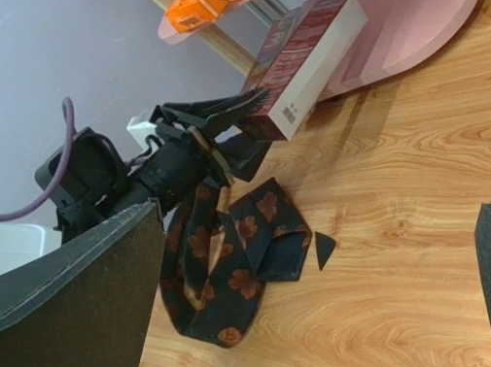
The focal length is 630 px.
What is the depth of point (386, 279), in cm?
55.0
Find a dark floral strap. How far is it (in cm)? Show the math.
Pixel: (212, 295)
Edge pixels: (169, 314), (285, 192)
Span in pixels = √((285 - 169)² + (314 - 192)²) = 168 px
Actual span ≈ 18.8 cm
Distance = focal length · actual span / span in pixels = 630 · 18.8 / 168 = 70.5 cm
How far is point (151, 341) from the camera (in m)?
0.774
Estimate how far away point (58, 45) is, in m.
0.863
